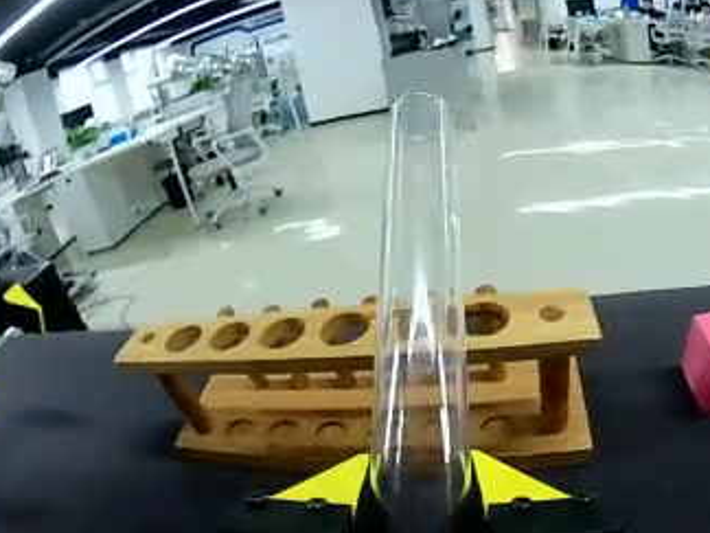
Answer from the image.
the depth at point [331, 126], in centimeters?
505.8 centimeters
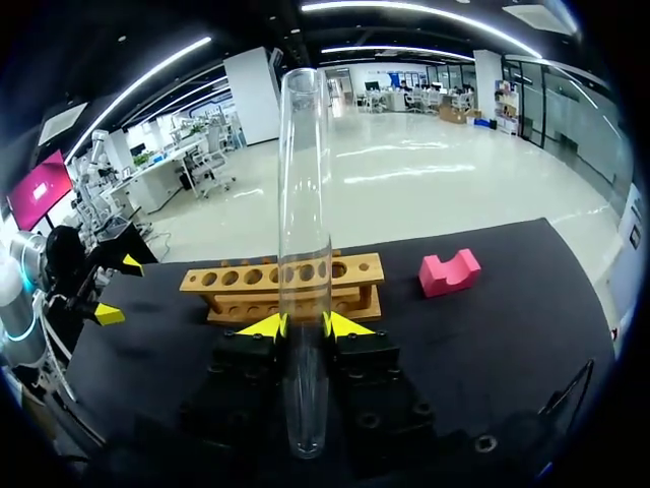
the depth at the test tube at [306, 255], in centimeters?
8.9 centimeters
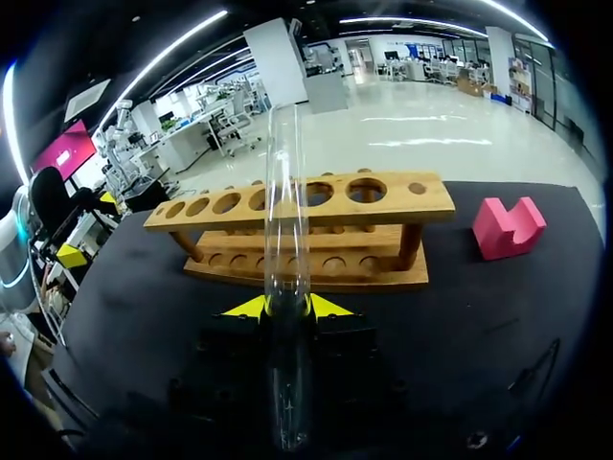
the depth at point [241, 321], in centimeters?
7.4 centimeters
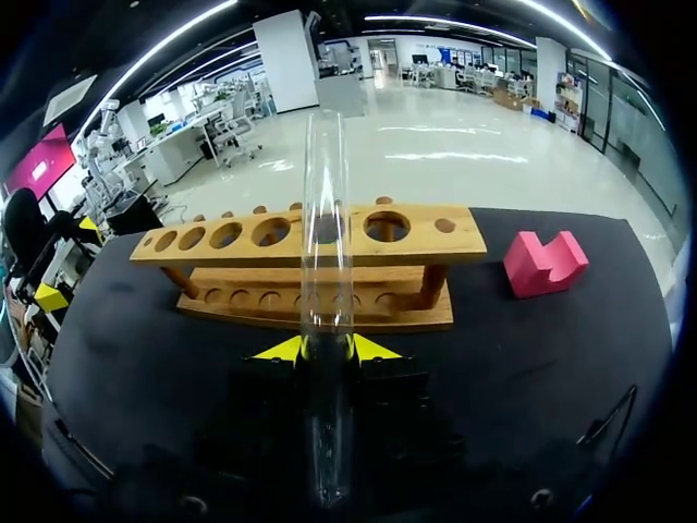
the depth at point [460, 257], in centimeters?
9.0 centimeters
